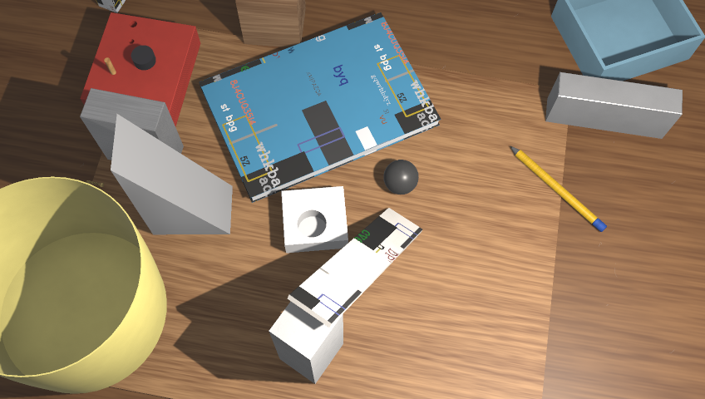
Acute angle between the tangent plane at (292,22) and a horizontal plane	90°
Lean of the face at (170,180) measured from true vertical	26°
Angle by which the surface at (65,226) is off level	86°
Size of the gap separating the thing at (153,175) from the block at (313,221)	58 millimeters
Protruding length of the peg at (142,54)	13 millimeters
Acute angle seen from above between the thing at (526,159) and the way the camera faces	45°
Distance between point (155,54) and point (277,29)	147 millimeters
